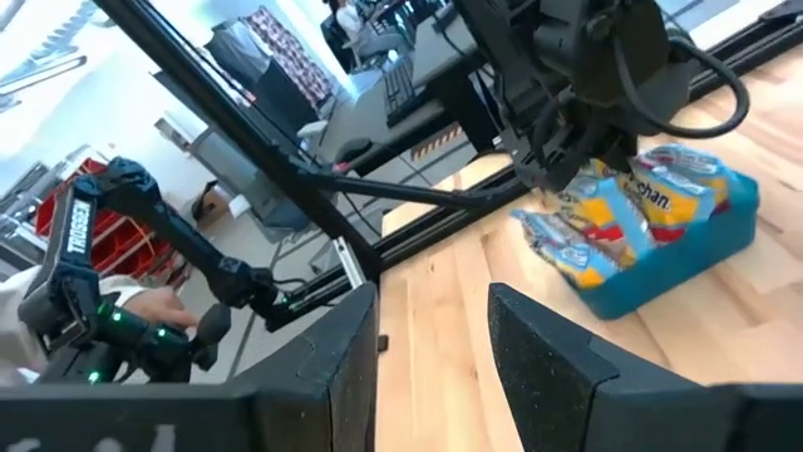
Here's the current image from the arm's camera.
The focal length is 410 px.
gap between jaw tips and the blue bin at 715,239, in cm? Answer in JSON.
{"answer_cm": 37.8}
how far ahead of the gripper tips is the packet at 558,244 along its axis
(Unit: cm) Answer in JSON.
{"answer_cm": 29.4}
Is the packet at 558,244 further left than the gripper is? Answer in JSON.
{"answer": false}
